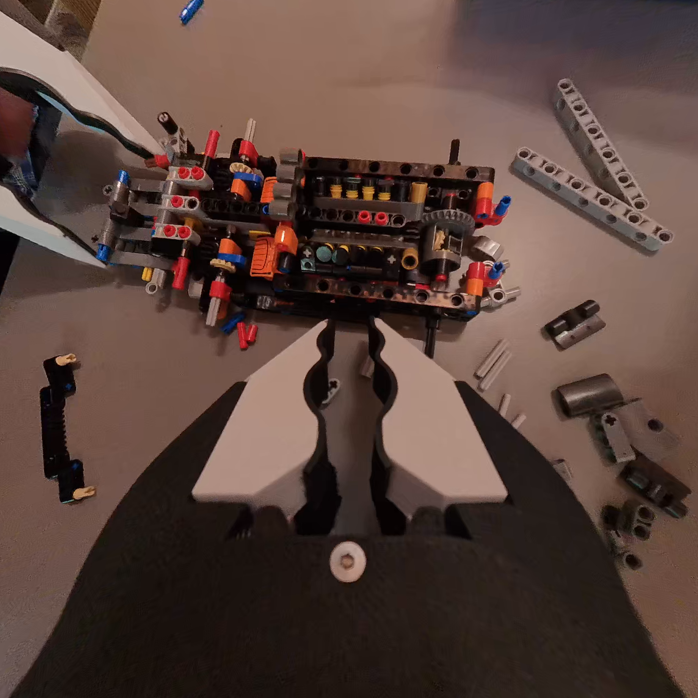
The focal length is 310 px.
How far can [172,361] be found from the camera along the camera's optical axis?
0.612 feet

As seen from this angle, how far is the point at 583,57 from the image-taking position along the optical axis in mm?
178

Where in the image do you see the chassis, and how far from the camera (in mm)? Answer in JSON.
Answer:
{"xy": [302, 231], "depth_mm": 159}

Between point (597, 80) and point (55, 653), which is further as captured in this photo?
point (597, 80)

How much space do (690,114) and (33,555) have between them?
441 mm

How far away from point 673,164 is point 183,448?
25.7cm

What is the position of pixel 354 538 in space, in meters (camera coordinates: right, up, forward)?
(0.001, -0.033, 0.053)

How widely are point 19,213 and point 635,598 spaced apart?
350 mm

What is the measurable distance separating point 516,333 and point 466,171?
3.33 inches

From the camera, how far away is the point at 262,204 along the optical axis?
0.497 ft

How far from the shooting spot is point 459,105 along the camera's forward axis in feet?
0.608

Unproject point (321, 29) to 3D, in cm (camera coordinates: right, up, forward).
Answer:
(-1.9, 21.9, 21.1)

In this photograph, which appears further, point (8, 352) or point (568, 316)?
point (8, 352)

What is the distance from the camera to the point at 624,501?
0.138 meters

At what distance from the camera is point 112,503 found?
0.177m

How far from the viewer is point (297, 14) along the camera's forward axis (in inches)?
8.53

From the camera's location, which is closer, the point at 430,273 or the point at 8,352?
the point at 430,273

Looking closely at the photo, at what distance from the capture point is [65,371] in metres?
0.191
